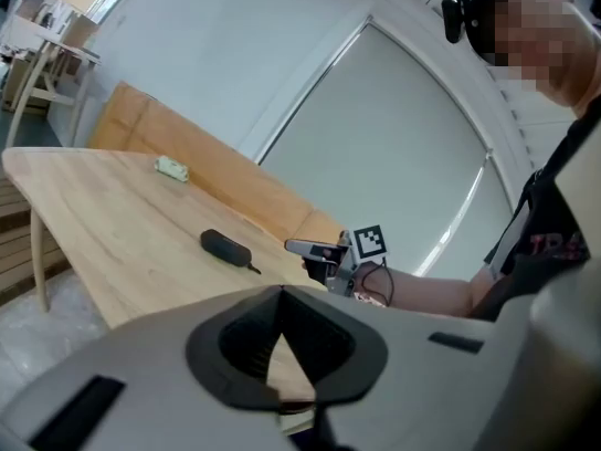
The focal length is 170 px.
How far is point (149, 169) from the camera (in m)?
0.61
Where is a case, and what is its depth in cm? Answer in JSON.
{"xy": [224, 245], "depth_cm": 44.9}
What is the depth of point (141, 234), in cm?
32.8
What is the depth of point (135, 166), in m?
0.54
